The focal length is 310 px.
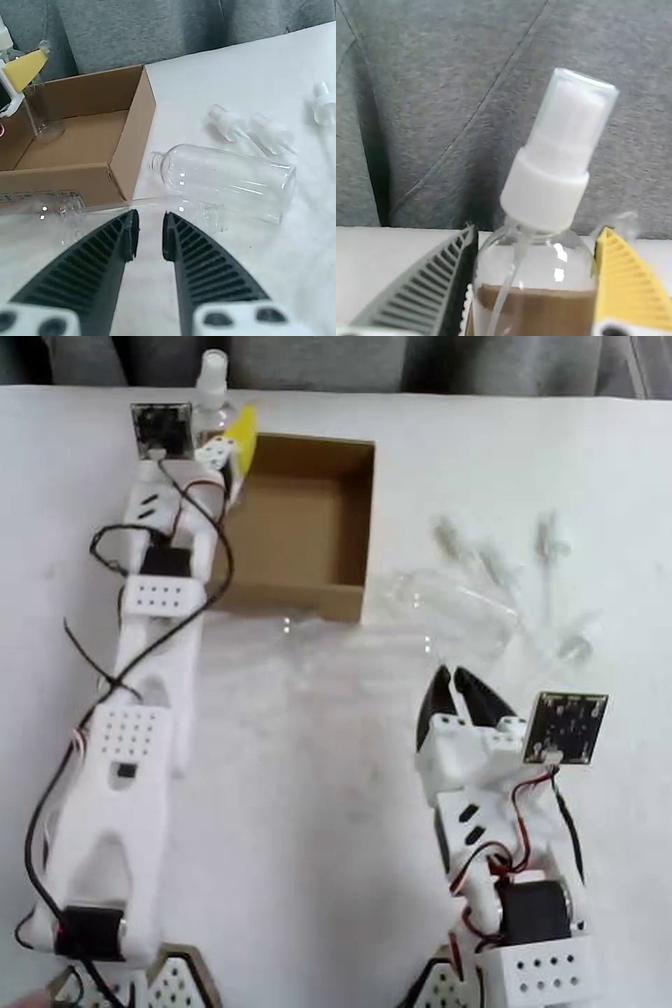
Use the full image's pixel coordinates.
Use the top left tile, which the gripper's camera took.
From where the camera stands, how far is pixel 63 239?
265 mm

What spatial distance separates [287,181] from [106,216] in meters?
0.150

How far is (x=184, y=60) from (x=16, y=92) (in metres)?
0.264

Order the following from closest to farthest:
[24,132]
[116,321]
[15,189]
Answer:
[116,321] → [15,189] → [24,132]

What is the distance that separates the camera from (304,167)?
253 mm

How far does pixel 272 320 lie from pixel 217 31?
507mm

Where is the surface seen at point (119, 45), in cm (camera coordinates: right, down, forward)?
(-7.5, -18.9, 48.6)

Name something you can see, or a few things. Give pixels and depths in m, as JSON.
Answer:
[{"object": "box", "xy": [33, 183], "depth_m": 0.270}]

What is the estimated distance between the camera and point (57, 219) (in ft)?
0.911

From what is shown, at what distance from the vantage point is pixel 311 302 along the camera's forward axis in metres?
0.182

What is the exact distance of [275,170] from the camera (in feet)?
0.826

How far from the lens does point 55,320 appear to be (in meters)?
0.069

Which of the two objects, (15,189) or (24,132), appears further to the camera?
(24,132)

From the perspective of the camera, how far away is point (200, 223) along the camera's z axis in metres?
0.235

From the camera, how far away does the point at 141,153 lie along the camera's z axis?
0.319 metres

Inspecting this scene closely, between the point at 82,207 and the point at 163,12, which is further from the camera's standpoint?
the point at 163,12

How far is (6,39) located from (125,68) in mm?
123

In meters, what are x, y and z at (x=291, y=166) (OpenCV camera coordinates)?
(0.097, -0.001, 0.251)
